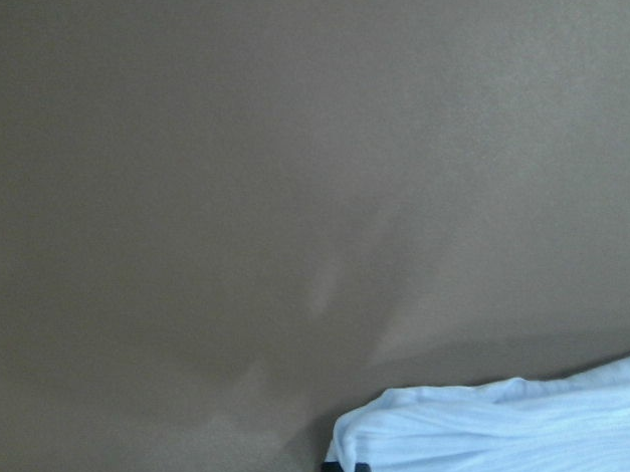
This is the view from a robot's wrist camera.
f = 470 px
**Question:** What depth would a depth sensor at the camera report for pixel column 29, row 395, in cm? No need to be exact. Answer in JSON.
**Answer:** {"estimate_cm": 15}

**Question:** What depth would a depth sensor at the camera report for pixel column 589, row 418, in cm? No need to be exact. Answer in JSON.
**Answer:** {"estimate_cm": 20}

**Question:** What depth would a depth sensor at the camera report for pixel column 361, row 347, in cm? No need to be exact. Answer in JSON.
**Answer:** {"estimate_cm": 18}

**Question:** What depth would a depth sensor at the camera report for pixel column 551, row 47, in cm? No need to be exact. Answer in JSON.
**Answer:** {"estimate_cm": 18}

